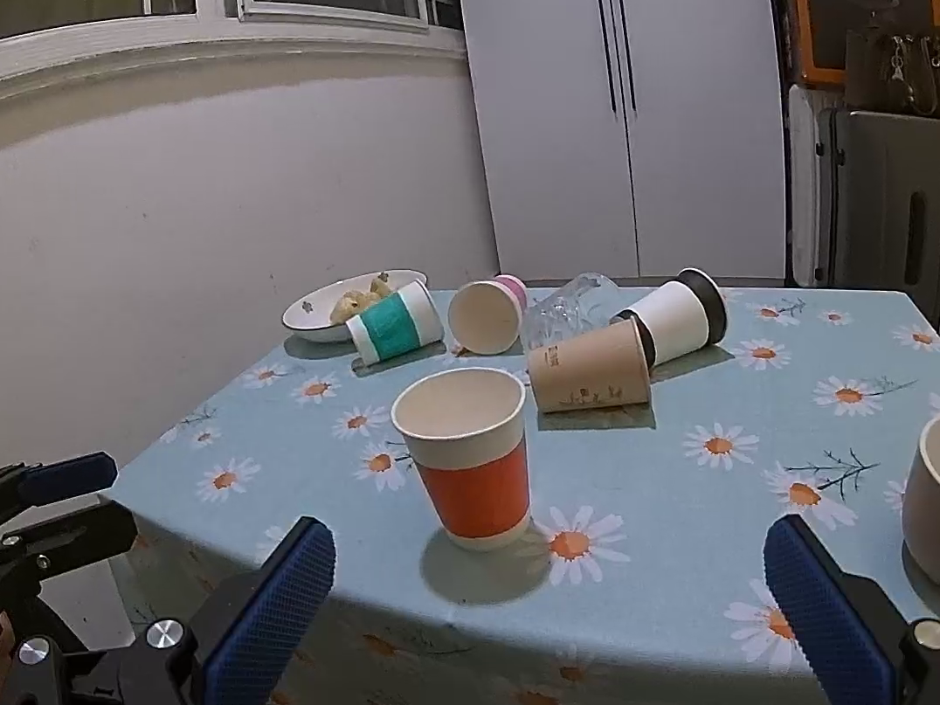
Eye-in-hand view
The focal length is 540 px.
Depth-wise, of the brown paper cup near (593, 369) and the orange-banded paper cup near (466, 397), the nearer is the orange-banded paper cup.
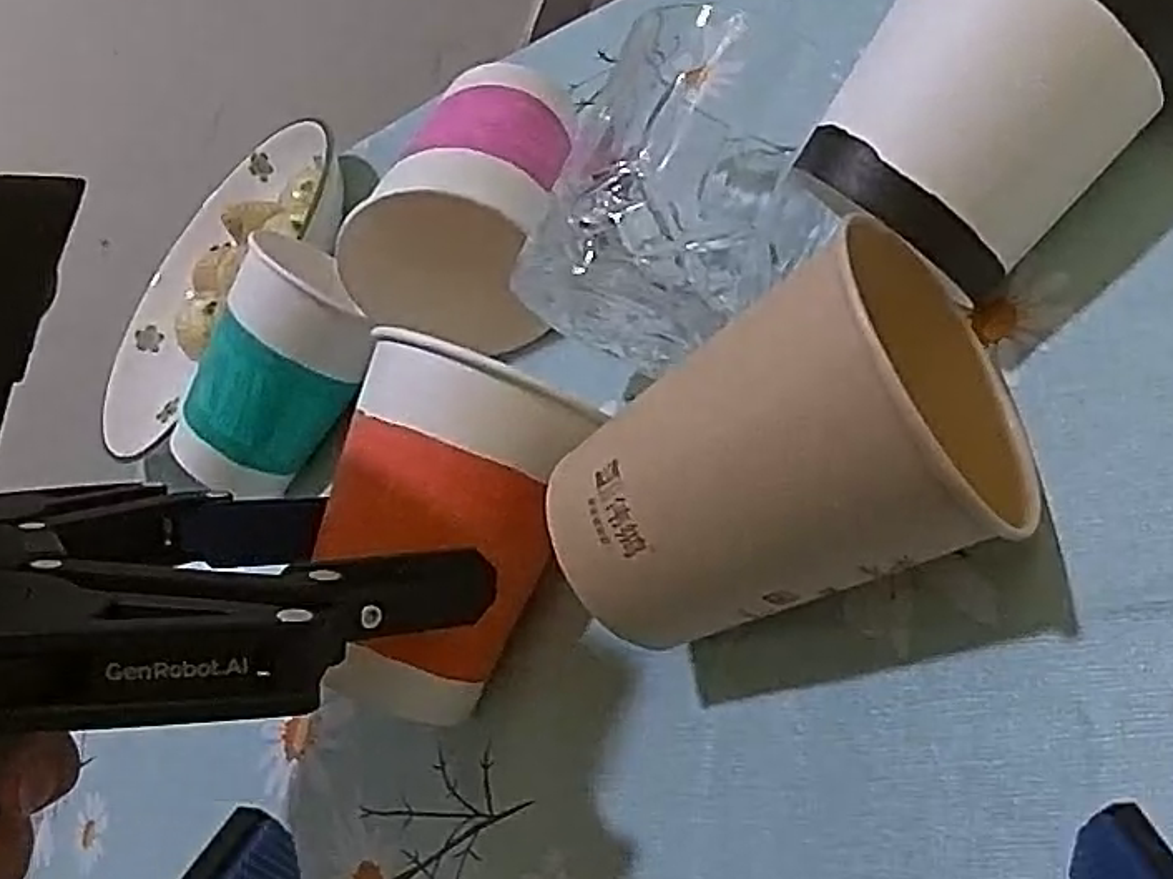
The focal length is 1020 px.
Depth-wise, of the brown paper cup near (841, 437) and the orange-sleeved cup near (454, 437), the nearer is the brown paper cup.
